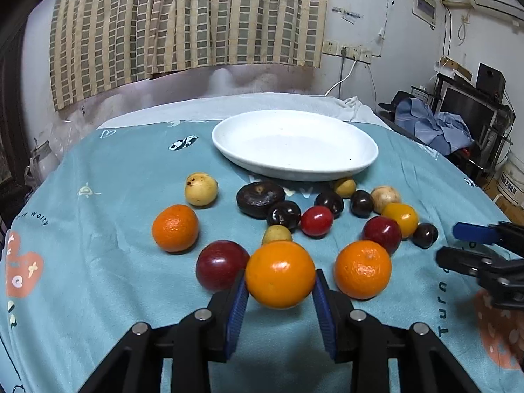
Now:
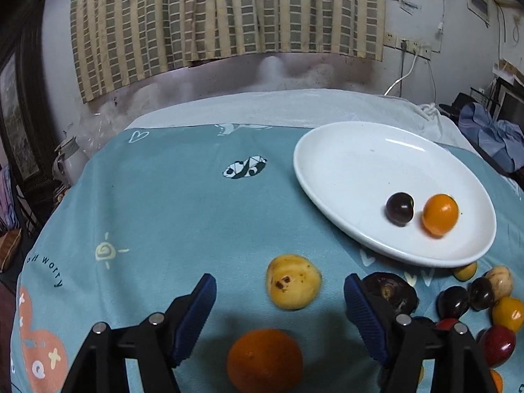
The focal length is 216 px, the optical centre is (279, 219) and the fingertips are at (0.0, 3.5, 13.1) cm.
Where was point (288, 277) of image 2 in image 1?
[193, 178]
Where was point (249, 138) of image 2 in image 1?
[189, 127]
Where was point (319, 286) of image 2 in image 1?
[216, 189]
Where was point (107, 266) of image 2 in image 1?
[86, 197]
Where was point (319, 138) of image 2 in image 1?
[237, 121]
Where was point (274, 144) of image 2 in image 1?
[205, 130]
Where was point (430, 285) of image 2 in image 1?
[308, 198]
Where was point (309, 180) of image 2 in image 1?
[221, 142]
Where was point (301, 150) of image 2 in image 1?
[220, 128]
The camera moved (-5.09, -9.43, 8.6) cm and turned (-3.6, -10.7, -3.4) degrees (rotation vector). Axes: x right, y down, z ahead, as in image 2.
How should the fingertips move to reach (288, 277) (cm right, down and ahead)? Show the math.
Same point in image 1: (193, 178)
Lens distortion: small
Corrected for the turn = (193, 178) rotated by (3.6, 10.7, 3.4) degrees = (239, 163)
Shift in y = 163 − 277 = -114 px
Pixels from centre = 163 − 219 = -56 px
Depth = (focal length × move down − pixels from centre × move ahead) ÷ shift = (216 × (-9.43) − (-56) × 8.6) ÷ (-114) = (-2036.88 − (-481.6)) ÷ (-114) = -1555.28 ÷ (-114) = 13.6 cm
Right of the camera = (x − centre x) × depth ÷ focal length = (288 − 279) × 13.6 ÷ 216 = 0.6 cm
Down from the camera = (y − centre y) × depth ÷ focal length = (277 − 219) × 13.6 ÷ 216 = 3.7 cm
From the fingertips = (right, down, depth) − fingertips = (0.6, 3.7, 13.6) − (0.0, 3.5, 13.1) = (0.6, 0.2, 0.5) cm
Between the fingers? maybe
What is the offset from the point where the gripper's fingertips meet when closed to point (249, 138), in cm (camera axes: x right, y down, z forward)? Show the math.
Same point in image 1: (189, 127)
Lens distortion: too large to triangulate
Estimated depth ≈ 30.0 cm
Right of the camera ≈ -4.3 cm
Down from the camera ≈ -12.0 cm
From the fingertips = (right, down, depth) − fingertips = (-4.3, -12.0, 30.0) − (0.0, 3.5, 13.1) = (-4.3, -15.5, 16.9) cm
Between the fingers? no
